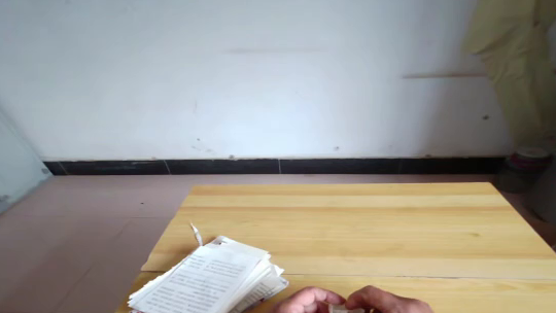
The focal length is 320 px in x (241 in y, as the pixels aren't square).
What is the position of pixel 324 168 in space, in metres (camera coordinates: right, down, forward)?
(0.242, 0.082, 1.732)

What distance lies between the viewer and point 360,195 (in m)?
0.617

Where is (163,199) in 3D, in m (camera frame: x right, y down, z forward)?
(-0.567, 0.278, 1.588)

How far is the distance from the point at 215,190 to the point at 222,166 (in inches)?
44.06

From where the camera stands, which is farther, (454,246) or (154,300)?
(454,246)

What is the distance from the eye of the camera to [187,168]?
1817mm

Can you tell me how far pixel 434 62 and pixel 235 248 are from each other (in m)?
1.362

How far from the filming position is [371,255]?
1.460 feet

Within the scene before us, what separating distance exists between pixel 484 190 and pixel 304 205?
336 mm

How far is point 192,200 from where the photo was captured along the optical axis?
25.06 inches

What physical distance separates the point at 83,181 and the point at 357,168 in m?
1.556

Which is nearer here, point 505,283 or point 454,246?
point 505,283

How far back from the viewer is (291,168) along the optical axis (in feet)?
5.700

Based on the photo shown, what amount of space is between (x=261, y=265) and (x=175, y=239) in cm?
18.4

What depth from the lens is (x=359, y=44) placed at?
150.3cm

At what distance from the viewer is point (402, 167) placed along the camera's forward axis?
5.589 feet

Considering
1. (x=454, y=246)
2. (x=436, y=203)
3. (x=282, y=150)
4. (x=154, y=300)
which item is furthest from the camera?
(x=282, y=150)

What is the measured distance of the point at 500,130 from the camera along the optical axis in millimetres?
1518

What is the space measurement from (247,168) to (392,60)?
89.4cm

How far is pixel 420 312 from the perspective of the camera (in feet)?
0.856

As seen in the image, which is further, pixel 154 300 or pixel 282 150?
pixel 282 150

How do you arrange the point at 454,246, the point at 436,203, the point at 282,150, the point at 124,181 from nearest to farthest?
1. the point at 454,246
2. the point at 436,203
3. the point at 282,150
4. the point at 124,181

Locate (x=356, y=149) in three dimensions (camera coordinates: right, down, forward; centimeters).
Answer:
(38.6, -4.1, 167.8)
